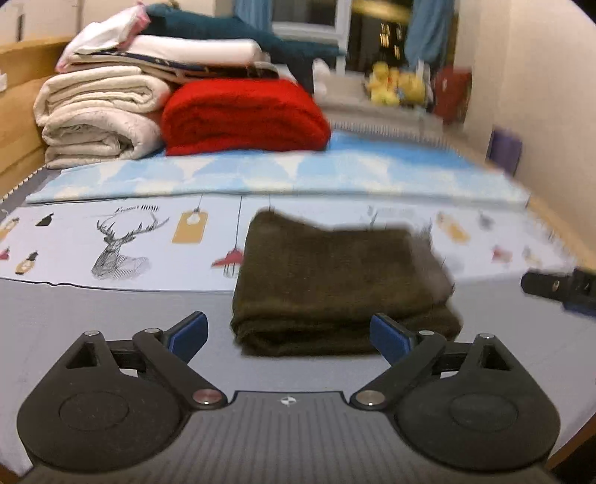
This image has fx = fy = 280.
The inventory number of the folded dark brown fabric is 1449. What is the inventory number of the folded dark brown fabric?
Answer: The inventory number of the folded dark brown fabric is 1449.
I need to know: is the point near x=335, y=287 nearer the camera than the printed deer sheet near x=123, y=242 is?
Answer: Yes
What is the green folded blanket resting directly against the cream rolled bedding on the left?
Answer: That folded blanket is red, not green.
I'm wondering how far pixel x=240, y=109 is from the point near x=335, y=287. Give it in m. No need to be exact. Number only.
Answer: 0.66
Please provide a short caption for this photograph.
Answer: Gripper facing folded brown fabric on a bed
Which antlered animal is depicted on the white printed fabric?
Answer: Deer
